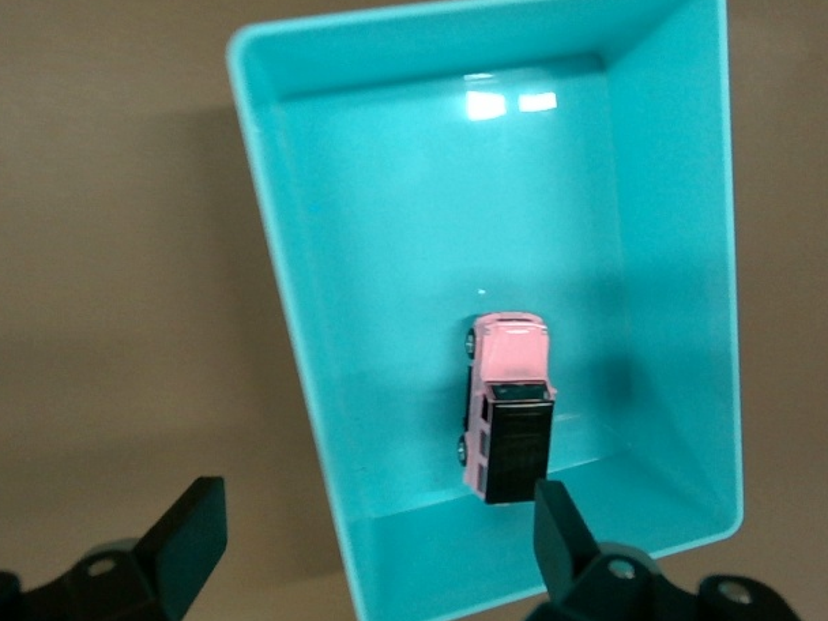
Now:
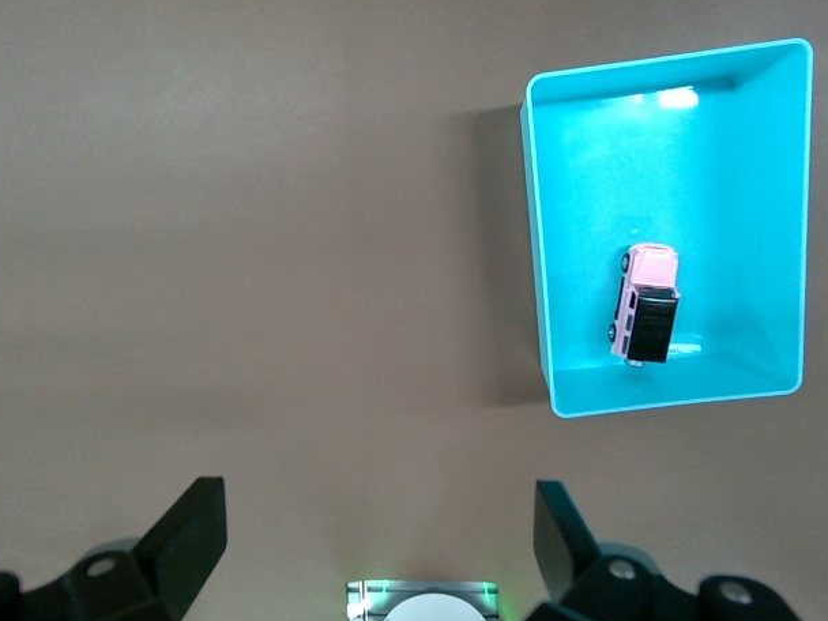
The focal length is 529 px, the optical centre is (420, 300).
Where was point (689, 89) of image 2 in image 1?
[542, 74]
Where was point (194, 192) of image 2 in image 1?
out of view
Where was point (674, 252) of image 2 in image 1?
[542, 324]
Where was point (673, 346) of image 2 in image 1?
[553, 454]
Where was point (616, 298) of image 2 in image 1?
[463, 399]
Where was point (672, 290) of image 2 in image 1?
[544, 386]
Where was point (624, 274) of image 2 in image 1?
[471, 362]
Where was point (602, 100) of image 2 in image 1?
[409, 88]
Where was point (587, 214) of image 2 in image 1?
[405, 272]
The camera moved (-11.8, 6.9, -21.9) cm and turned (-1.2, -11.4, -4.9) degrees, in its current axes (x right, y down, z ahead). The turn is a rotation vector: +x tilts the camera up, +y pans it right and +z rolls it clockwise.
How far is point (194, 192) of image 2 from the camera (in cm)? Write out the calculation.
Same point in image 1: out of view, so can't triangulate
Depth ≈ 57.6 cm
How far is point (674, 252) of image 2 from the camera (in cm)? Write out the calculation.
Same point in image 1: (542, 324)
Lens distortion: small
Corrected for the turn = (542, 324) rotated by (1.2, 11.4, 4.9) degrees = (657, 330)
Shift in y = 330 - 252 = 78 px
Pixels from centre = 330 - 300 = 30 px
Depth = (focal length · move down - pixels from centre · move ahead) / shift = (529 · 6.9 - 30 · (-21.9)) / 78 = (3650.1 - (-657)) / 78 = 4307.1 / 78 = 55.2 cm
